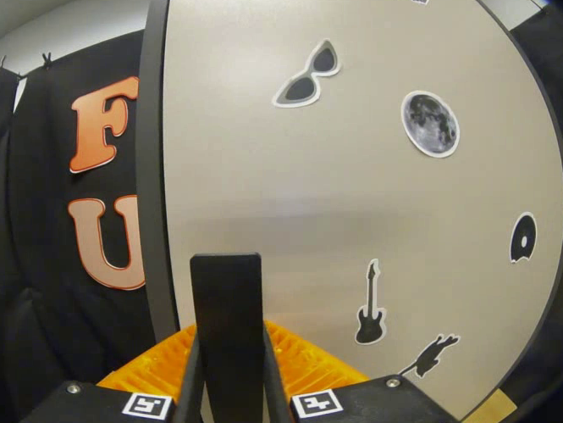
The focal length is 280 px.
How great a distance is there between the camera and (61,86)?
607 millimetres

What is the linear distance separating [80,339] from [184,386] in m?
0.93

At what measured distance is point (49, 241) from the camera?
0.64 m

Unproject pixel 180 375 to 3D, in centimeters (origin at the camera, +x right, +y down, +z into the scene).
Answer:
(-3.7, 7.7, 8.9)

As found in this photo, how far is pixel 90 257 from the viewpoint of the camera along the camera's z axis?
2.152 feet

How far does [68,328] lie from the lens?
0.64 metres

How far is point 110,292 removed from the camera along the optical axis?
0.67 m

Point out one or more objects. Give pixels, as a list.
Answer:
- black upright handle (226, 291)
- shoe cabinet door (323, 197)

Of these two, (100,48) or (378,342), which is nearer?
(378,342)

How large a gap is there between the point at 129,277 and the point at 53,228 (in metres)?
0.32

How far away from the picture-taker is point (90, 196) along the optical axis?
641 millimetres

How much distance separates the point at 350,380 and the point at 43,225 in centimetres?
93.4

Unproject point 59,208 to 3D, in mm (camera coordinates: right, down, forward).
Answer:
(-658, -7, 639)

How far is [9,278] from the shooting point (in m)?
0.56

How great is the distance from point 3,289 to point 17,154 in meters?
0.53

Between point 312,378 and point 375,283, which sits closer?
point 312,378

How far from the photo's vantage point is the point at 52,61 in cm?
60.0

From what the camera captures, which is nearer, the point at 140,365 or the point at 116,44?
the point at 140,365
